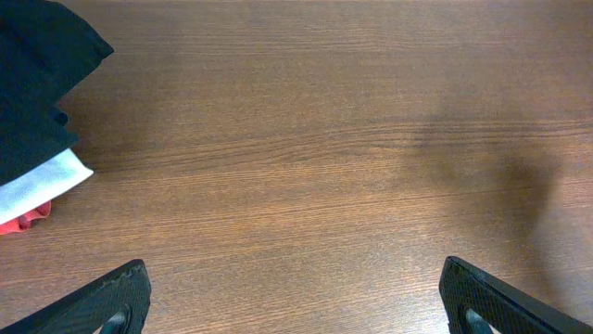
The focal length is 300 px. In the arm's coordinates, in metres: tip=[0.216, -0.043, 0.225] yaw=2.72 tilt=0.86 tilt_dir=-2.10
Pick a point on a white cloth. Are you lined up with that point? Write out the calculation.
White cloth: pixel (56, 181)
Where the gripper would land, going straight down: (268, 288)
Gap right in the picture: about -0.223 m
Gap up in the picture: about 0.099 m
Picture right, in the arm's axes = (cos(yaw), sin(yaw)) = (cos(2.72), sin(2.72)) = (-0.912, 0.409)
Picture up, in the arm's axes = (-sin(yaw), cos(yaw)) = (-0.409, -0.912)
Move = gap right * picture right + gap up * picture up = -0.223 * (-0.912, 0.409) + 0.099 * (-0.409, -0.912) = (0.163, -0.181) m
New position = tip + move = (0.216, -0.043) + (0.163, -0.181) = (0.379, -0.224) m
Distance to move = sqrt(0.163^2 + (-0.181)^2) = 0.244 m
Lined up (within 0.02 m)? 0.244 >= 0.02, so no
